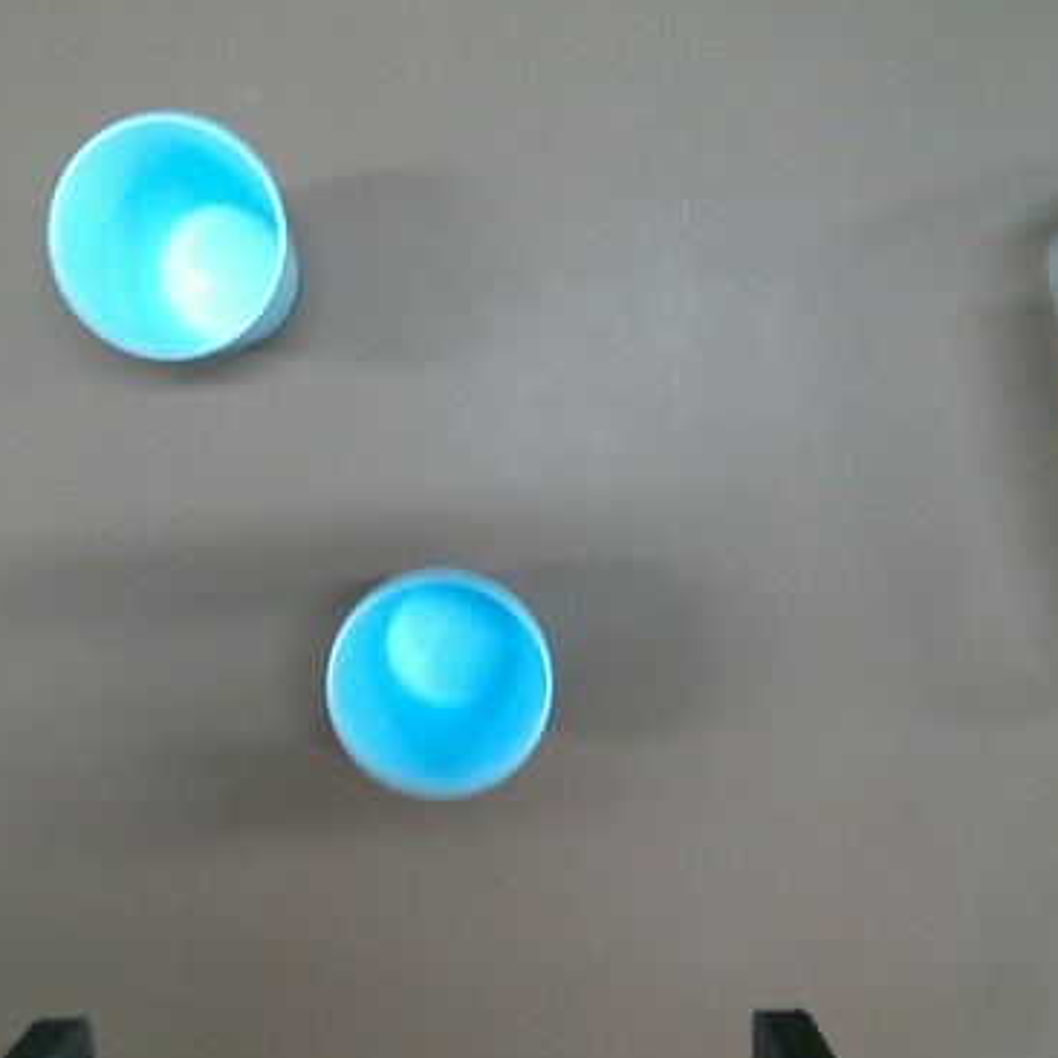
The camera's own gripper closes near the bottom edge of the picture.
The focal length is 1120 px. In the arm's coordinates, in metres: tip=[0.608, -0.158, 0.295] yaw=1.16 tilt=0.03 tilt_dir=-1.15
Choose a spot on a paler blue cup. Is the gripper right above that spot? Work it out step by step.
Paler blue cup: pixel (169, 247)
Spot straight below the gripper: (483, 669)
Offset right in the picture ≈ -0.120 m
Offset up in the picture ≈ 0.165 m
Picture right, in the arm's axes = (cos(yaw), sin(yaw)) = (cos(1.16), sin(1.16)) = (0.399, 0.917)
Picture up, in the arm's axes = (-sin(yaw), cos(yaw)) = (-0.917, 0.399)
Move = offset right * picture right + offset up * picture up = -0.120 * (0.399, 0.917) + 0.165 * (-0.917, 0.399) = (-0.199, -0.044) m
New position = tip + move = (0.608, -0.158) + (-0.199, -0.044) = (0.409, -0.202) m
Length of the move = sqrt((-0.199)^2 + (-0.044)^2) = 0.204 m
Lined up (within 0.02 m)? 0.204 >= 0.02, so no
